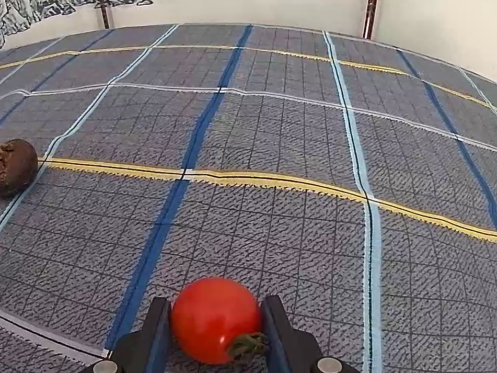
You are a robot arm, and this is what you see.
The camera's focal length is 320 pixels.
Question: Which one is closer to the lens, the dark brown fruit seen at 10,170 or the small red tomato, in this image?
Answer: The small red tomato.

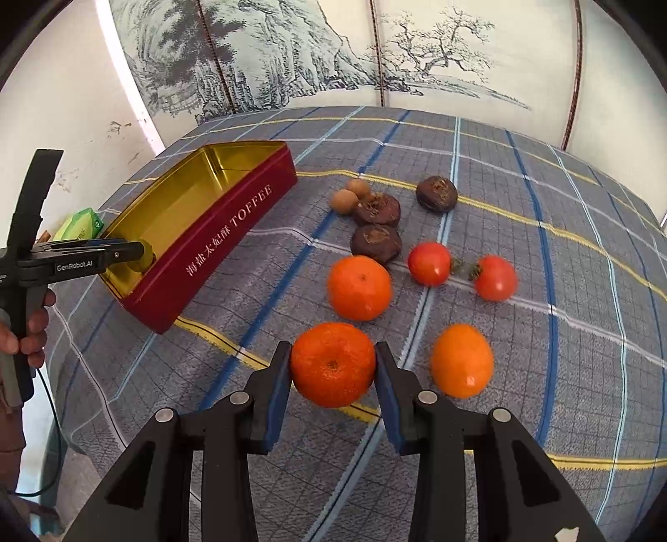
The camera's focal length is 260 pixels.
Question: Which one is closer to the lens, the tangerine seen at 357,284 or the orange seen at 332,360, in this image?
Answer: The orange.

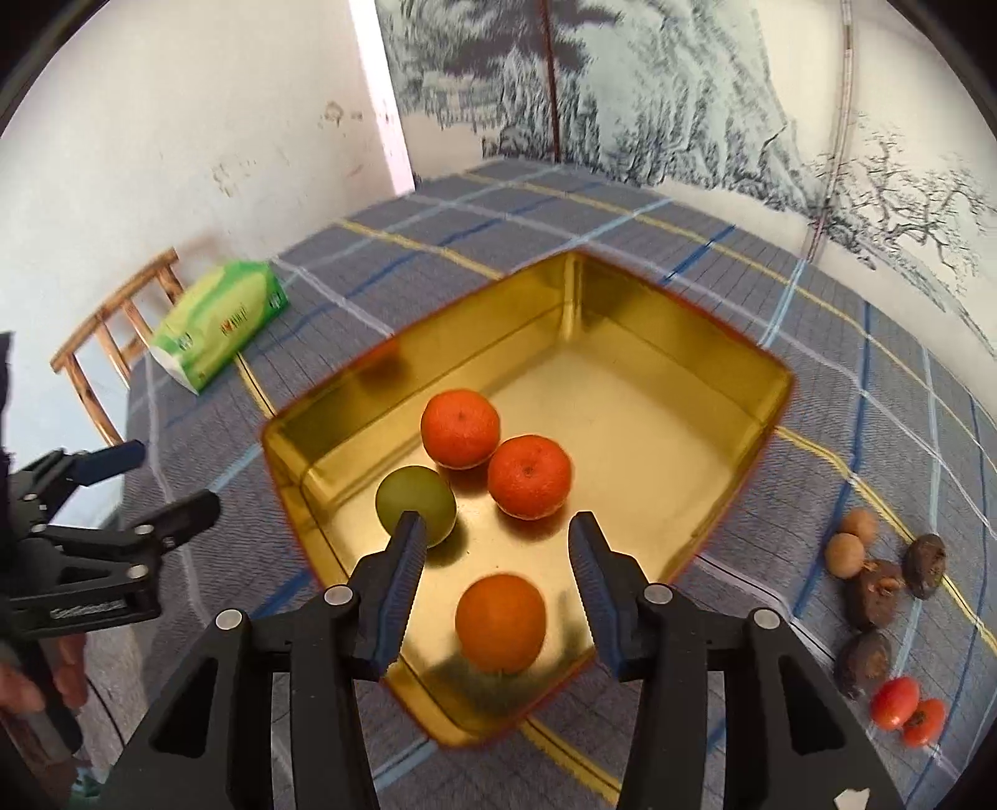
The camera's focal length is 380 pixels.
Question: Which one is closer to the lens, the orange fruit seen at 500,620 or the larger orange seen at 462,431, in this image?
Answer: The orange fruit.

